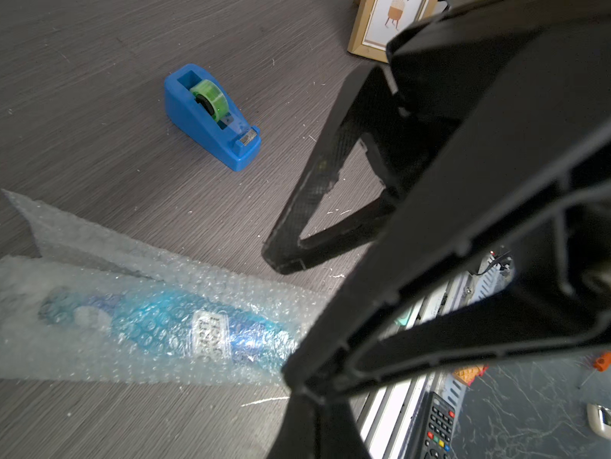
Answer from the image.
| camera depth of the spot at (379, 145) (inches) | 3.7 |
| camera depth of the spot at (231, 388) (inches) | 10.7 |
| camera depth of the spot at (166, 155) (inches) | 12.3 |
